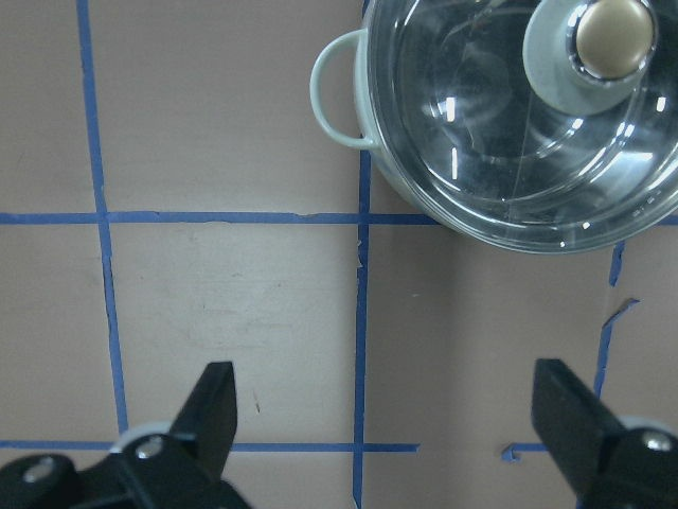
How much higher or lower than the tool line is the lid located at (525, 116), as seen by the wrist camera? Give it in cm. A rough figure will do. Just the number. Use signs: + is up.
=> +10
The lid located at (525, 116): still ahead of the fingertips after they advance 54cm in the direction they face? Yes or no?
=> No.
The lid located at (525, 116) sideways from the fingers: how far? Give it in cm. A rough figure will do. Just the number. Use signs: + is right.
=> +12
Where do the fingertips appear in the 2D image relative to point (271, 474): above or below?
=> Above.
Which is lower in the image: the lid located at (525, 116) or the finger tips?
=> The finger tips.
